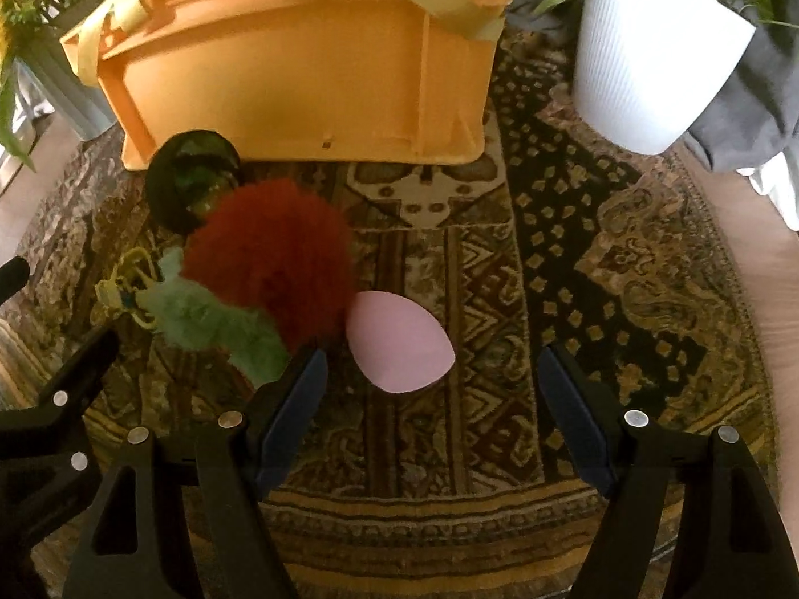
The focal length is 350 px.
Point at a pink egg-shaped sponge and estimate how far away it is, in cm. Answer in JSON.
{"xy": [399, 346], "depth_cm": 13.1}
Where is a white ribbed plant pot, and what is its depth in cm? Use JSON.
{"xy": [650, 49], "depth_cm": 17.6}
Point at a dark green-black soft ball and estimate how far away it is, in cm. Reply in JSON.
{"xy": [191, 180], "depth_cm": 15.0}
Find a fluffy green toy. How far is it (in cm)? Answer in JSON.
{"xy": [211, 323], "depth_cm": 9.1}
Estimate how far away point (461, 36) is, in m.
0.150
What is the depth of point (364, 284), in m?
0.179
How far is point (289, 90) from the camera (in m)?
0.179
